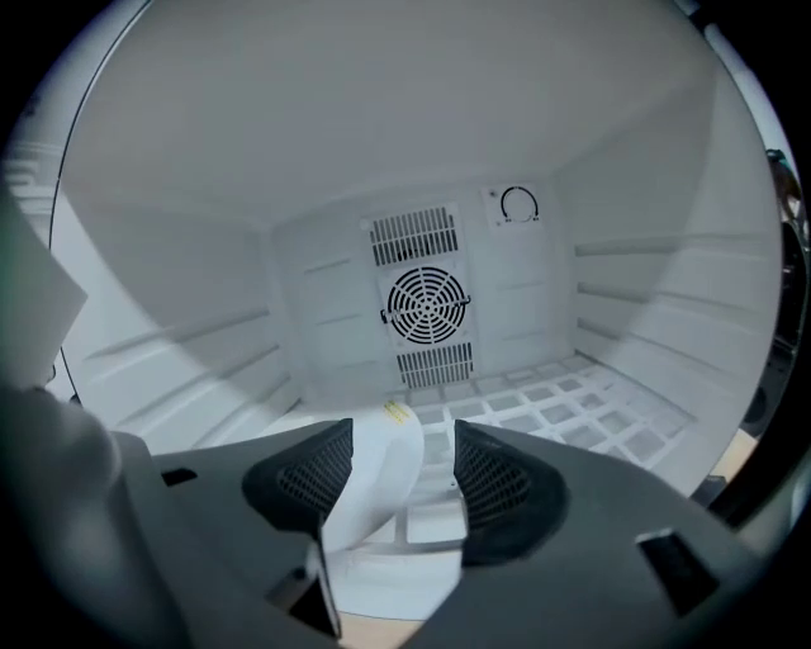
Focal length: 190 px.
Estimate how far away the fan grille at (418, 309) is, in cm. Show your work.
Physical size: about 8.1 cm
Edge pixels: (392, 324), (460, 287)
Size in pixels = sqrt((460 - 392)^2 + (324 - 287)^2) = 77 px
Distance = focal length * physical size / size in pixels = 190 * 8.1 / 77 = 20.0 cm
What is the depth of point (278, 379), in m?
0.189
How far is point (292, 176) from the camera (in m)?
0.119
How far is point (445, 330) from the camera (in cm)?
20.5
